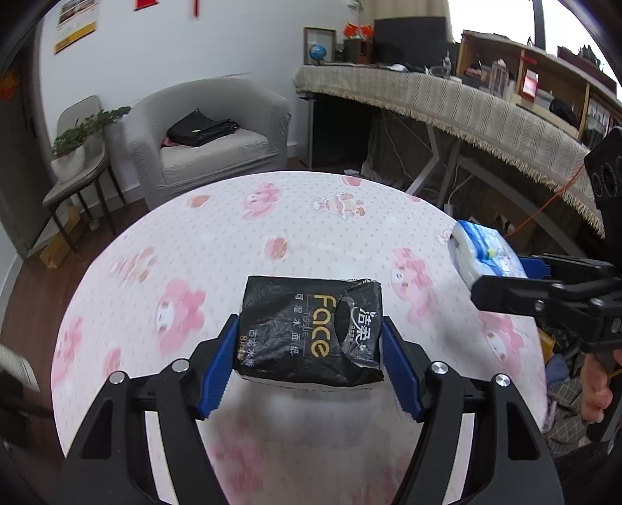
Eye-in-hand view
Which object lies further away from the lens, pixel x=247, y=376 or pixel x=411, y=107? -> pixel x=411, y=107
Pixel x=398, y=163 nearer to the lens than pixel x=228, y=419? Yes or no? -> no
Pixel x=358, y=297 — depth? No need to be exact. -> roughly 11 centimetres
Looking at this photo, is pixel x=280, y=321 farther from the camera than pixel x=377, y=173? Yes or no? -> no
Calculate the distance from pixel x=247, y=376 to pixel x=377, y=173. No need to be exact. -> roughly 155 centimetres
